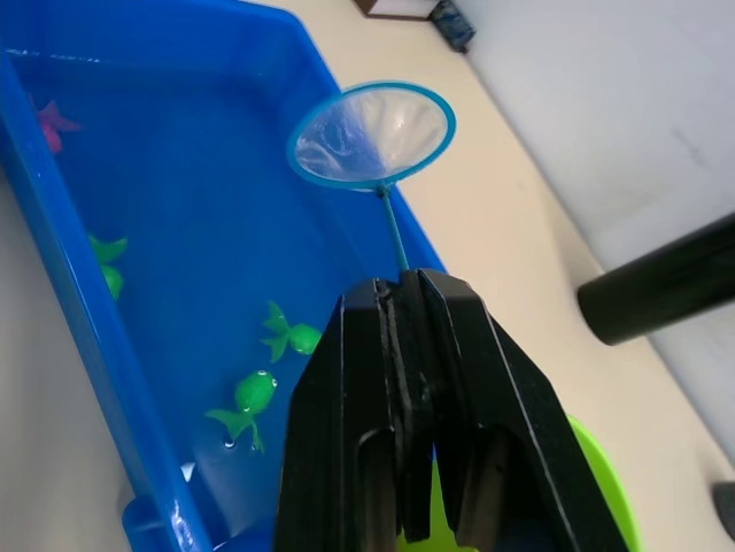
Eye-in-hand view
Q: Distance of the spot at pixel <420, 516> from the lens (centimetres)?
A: That's 7cm.
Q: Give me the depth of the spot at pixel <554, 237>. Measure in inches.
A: Around 23in.
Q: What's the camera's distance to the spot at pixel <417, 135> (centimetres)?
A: About 20cm.
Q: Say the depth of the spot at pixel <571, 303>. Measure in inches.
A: About 21in.
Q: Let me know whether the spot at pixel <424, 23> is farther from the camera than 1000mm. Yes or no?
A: No.
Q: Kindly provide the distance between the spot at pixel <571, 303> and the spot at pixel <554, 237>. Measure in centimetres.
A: Best guess: 10cm.
